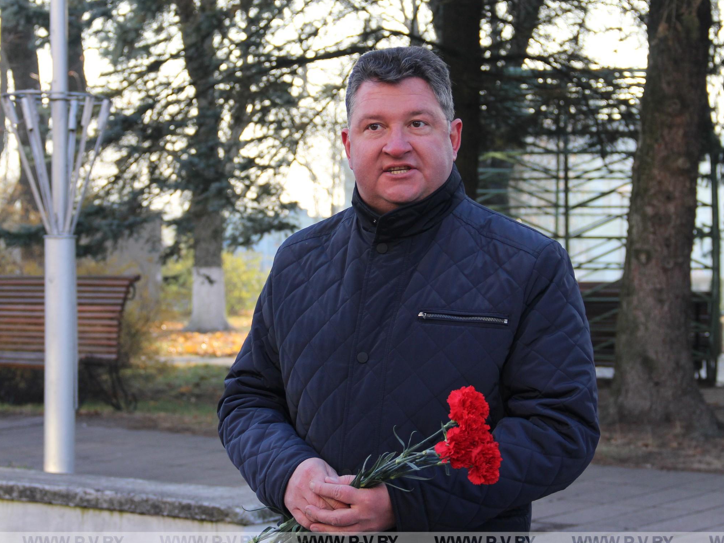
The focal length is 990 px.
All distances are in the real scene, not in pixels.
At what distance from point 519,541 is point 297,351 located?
2.15 feet

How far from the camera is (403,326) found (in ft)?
7.13

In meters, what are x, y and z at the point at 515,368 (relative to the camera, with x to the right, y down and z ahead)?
(0.33, 0.21, 2.11)

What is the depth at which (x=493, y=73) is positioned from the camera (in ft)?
35.3

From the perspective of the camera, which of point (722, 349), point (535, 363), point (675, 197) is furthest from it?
point (722, 349)

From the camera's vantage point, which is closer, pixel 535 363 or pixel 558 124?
pixel 535 363

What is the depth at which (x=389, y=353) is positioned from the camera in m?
2.17

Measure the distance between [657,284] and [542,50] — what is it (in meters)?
3.64

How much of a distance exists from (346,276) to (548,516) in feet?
13.7

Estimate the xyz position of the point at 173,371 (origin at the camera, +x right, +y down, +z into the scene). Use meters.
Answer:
(-2.42, 1.28, 12.71)

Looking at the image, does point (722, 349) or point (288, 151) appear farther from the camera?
point (722, 349)

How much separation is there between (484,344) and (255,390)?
0.65 meters

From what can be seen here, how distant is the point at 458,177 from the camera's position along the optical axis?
2342 mm

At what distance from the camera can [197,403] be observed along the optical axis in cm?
1207

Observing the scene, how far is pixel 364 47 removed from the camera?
10453 mm

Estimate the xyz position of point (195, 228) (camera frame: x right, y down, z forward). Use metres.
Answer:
(-2.07, -0.54, 12.27)

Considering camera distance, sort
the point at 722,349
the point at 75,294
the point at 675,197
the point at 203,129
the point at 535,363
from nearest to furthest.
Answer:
the point at 535,363, the point at 75,294, the point at 675,197, the point at 203,129, the point at 722,349

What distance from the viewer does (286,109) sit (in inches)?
433

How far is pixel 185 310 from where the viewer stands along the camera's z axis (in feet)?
76.1

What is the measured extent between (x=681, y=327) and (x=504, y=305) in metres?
7.27

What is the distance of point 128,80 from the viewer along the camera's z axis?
1060 centimetres

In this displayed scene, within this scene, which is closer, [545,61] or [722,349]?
[545,61]

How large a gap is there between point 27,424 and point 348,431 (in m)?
8.49
